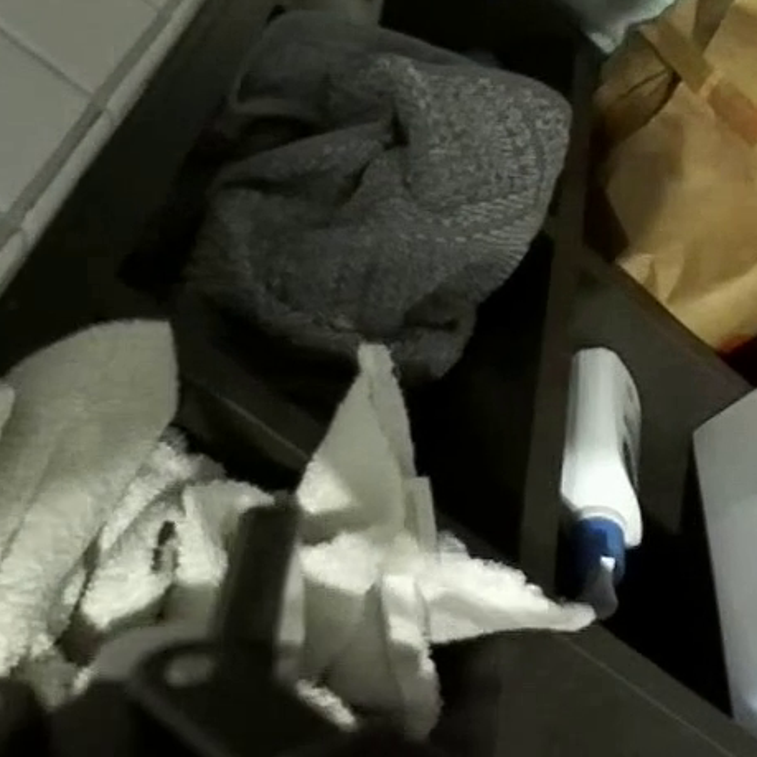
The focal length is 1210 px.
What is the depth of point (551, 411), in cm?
51.3
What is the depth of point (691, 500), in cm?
64.1
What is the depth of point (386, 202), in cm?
52.2
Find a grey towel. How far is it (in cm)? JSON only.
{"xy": [396, 188], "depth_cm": 52.4}
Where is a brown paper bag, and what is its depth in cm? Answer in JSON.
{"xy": [716, 165], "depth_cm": 68.0}
